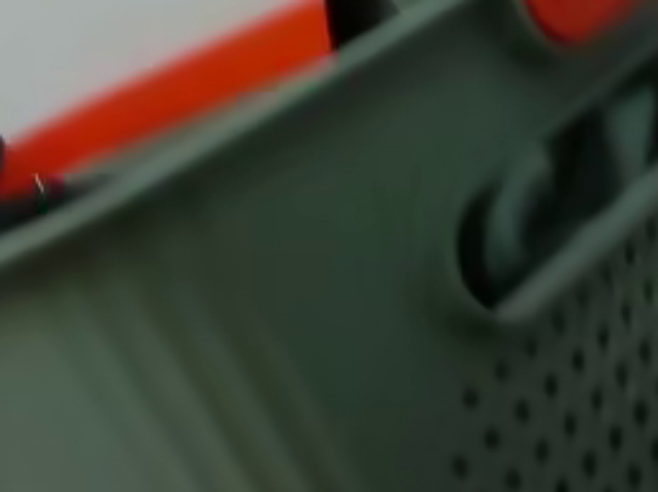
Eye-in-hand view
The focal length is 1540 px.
The camera's distance to pixel <322, 317> comes out to 288 millimetres.
In this image, the depth of pixel <467, 296> is roughly 305 millimetres.
The camera sees pixel <633, 131> at a depth of 365 millimetres.
Looking through the camera, pixel <506, 131> is about 322 millimetres away.
The depth at pixel <416, 271> is 302 millimetres.
